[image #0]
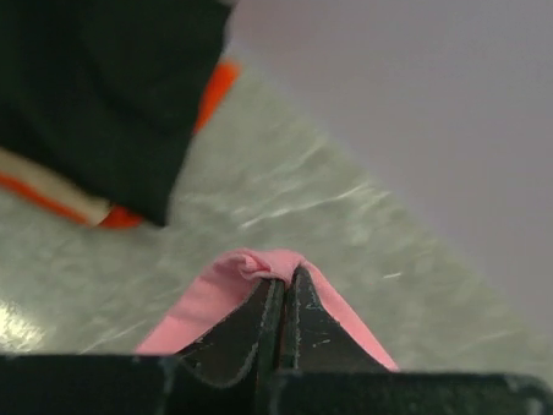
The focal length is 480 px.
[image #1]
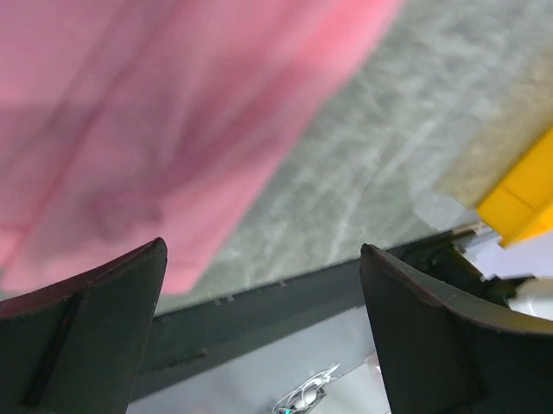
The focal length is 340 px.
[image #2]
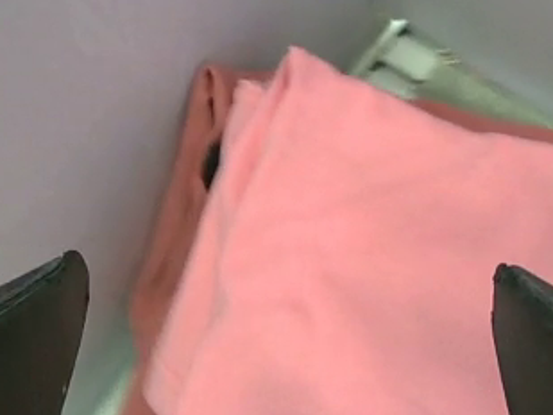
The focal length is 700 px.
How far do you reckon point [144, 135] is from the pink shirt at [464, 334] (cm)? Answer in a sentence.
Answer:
In the real scene, point [144, 135] and the pink shirt at [464, 334] are separated by 16.6 cm, point to point.
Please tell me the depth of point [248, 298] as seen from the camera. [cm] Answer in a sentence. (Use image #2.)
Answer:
Relative to the camera, point [248, 298] sits at a depth of 30.3 cm.
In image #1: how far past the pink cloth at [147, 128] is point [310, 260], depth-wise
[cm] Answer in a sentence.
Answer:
Depth-wise, point [310, 260] exceeds the pink cloth at [147, 128] by 16.3 cm.
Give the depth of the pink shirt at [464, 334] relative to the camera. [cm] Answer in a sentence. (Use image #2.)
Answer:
The range from the camera to the pink shirt at [464, 334] is 29.1 cm.
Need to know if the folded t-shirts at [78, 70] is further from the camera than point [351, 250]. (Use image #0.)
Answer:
no
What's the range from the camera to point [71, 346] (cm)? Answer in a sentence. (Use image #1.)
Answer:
Point [71, 346] appears at a camera distance of 8.2 cm.
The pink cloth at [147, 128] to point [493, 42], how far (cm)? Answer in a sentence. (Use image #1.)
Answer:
A string stretched from the pink cloth at [147, 128] to point [493, 42] would measure 22.2 cm.
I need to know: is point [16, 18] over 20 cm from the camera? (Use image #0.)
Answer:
yes
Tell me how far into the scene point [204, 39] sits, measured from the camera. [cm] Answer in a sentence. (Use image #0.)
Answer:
From the look of it, point [204, 39] is 39.2 cm from the camera.
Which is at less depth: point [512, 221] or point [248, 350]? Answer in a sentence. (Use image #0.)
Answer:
Of point [512, 221] and point [248, 350], the camera is closer to point [248, 350].
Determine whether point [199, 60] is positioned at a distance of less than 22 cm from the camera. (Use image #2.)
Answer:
no
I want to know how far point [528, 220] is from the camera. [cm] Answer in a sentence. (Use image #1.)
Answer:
The estimated depth of point [528, 220] from the camera is 41.7 cm.
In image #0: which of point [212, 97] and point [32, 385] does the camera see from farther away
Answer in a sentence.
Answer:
Of point [212, 97] and point [32, 385], the more distant from the viewpoint is point [212, 97].
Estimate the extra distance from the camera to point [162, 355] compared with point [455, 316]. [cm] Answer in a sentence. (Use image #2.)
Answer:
The range offset of point [162, 355] beyond point [455, 316] is 4.9 cm.
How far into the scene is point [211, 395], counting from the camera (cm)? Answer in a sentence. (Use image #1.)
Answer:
The image puts point [211, 395] at a depth of 40.2 cm.
